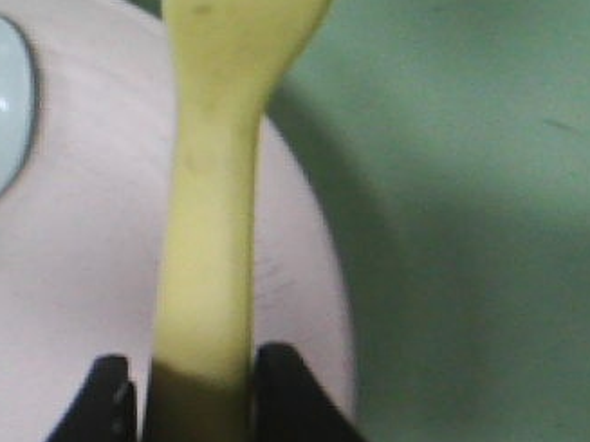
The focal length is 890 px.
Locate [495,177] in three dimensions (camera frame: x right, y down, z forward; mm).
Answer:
(51, -11, 235)

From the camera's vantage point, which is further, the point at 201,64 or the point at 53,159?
the point at 53,159

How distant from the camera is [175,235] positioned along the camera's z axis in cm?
11.1

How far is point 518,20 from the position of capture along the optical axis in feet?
0.781

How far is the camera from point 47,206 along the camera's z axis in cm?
22.2

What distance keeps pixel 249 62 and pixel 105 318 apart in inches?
4.86

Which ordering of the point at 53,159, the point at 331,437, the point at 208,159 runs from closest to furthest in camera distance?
the point at 331,437
the point at 208,159
the point at 53,159

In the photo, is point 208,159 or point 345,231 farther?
point 345,231

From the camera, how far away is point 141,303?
0.222 metres

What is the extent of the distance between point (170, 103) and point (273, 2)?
0.348ft

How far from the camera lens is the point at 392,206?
0.759ft

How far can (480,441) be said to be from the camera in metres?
0.230

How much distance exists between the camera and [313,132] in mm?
231

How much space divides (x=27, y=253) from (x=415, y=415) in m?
0.105

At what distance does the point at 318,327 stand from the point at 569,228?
7.3cm

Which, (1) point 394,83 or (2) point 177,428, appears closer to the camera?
(2) point 177,428

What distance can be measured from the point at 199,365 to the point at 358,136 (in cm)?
13.5

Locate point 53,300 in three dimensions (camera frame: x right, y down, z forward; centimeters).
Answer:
(-6.1, 2.0, 22.1)

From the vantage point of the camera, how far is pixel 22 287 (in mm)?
221

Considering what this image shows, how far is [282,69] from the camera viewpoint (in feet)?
0.382

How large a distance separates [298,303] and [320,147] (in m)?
0.044

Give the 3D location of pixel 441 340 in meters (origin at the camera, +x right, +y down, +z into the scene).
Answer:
(0.036, 0.030, 0.230)

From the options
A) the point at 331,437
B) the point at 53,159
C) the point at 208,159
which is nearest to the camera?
the point at 331,437
